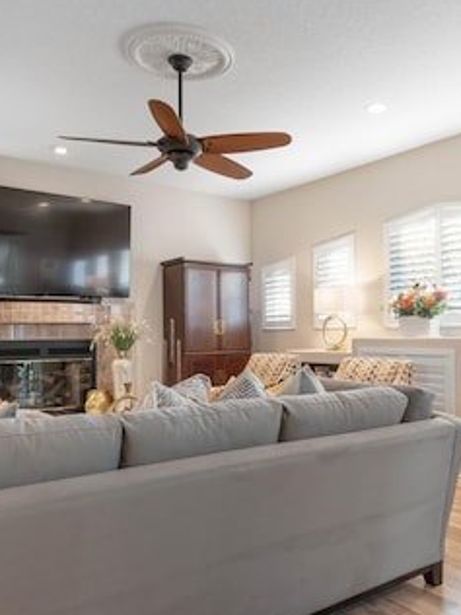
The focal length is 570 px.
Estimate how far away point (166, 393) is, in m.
2.256
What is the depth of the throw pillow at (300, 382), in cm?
268.4
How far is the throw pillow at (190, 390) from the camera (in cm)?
253.9
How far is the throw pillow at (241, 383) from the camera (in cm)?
245.6
